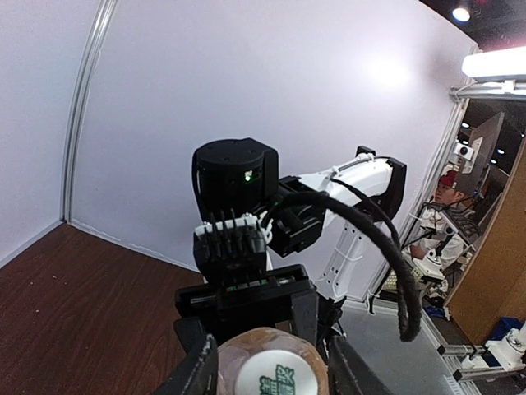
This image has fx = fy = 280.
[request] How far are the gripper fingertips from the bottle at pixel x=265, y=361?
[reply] Distance is 0.6 centimeters.
